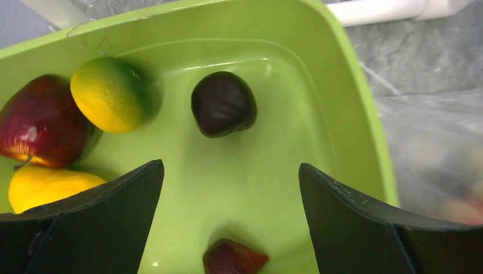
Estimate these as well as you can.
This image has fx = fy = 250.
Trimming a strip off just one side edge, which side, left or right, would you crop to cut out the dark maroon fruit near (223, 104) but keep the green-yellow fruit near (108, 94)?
right
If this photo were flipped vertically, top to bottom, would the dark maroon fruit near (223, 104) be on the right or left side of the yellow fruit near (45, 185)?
right
